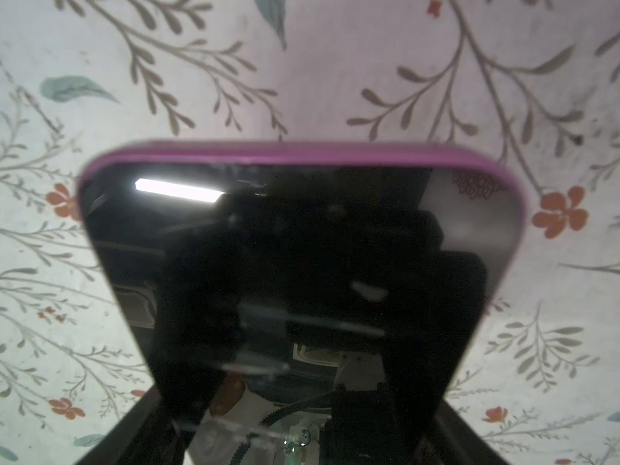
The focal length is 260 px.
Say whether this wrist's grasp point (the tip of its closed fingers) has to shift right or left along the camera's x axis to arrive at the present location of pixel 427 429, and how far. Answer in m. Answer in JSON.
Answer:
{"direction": "right", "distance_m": 0.038}

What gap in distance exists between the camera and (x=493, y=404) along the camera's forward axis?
0.139 meters

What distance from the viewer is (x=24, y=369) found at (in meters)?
0.128

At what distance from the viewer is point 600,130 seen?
0.282ft

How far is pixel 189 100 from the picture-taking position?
79mm

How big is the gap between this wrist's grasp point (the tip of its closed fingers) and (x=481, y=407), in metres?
0.109

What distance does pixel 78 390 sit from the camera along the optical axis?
0.441ft

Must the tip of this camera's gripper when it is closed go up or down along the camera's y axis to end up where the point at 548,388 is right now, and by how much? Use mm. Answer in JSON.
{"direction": "down", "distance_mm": 22}

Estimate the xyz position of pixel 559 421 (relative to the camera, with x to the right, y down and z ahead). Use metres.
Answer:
(0.128, 0.091, 0.145)

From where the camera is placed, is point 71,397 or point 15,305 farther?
point 71,397

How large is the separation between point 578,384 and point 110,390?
0.235m

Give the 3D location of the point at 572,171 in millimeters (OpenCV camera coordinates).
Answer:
(87, -19, 91)

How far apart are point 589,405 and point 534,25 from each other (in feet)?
0.550

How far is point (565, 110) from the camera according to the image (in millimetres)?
84

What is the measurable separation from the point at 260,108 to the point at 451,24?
5.8 cm

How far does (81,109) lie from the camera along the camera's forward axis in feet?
0.260

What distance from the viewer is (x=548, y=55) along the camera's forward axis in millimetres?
77

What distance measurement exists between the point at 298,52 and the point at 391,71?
0.028 m

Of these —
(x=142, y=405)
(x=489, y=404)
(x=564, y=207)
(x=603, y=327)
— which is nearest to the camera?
(x=142, y=405)

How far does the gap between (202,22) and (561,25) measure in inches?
3.94

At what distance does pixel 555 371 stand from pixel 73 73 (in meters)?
0.223

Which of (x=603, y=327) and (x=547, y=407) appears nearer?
(x=603, y=327)

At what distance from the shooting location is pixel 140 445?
2.46 inches

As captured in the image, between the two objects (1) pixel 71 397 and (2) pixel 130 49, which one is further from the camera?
(1) pixel 71 397

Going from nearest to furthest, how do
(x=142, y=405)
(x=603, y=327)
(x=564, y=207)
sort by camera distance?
(x=142, y=405)
(x=564, y=207)
(x=603, y=327)

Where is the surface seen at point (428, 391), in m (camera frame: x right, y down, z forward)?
(0.031, 0.039, 0.072)

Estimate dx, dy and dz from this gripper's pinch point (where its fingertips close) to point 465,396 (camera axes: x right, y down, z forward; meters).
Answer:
(0.084, 0.029, 0.041)
